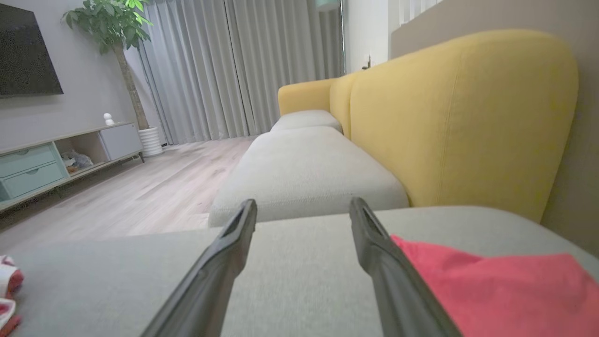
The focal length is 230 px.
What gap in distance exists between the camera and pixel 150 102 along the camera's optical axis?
339.1cm

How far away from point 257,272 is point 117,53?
3546 millimetres

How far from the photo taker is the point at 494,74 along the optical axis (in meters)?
0.437

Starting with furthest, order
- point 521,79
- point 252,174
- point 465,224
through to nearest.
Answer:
point 252,174 > point 521,79 > point 465,224

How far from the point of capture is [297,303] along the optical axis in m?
0.249

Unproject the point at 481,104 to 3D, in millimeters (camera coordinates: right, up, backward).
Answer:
(366, 167, -455)

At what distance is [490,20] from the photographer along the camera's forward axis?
682mm

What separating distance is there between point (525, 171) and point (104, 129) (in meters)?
2.993

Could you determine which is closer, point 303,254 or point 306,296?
point 306,296

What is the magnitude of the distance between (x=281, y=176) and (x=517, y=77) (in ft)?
1.896

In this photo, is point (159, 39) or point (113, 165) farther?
point (159, 39)

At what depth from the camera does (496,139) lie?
1.564 feet

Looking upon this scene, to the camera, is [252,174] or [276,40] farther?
[276,40]

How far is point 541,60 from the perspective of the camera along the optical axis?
0.425m

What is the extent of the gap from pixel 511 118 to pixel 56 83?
3190 millimetres

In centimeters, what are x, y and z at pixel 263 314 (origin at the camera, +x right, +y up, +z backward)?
(-3.8, -13.3, -24.0)

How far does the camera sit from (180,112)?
3.496 m

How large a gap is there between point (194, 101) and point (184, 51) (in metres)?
0.676

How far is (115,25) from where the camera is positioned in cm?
243.8

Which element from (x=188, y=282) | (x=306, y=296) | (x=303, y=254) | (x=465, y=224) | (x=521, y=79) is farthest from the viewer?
(x=521, y=79)

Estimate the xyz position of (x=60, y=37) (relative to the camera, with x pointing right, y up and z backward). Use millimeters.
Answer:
(-2335, 1463, -2093)

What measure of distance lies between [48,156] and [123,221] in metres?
1.068

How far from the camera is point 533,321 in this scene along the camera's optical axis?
0.177m
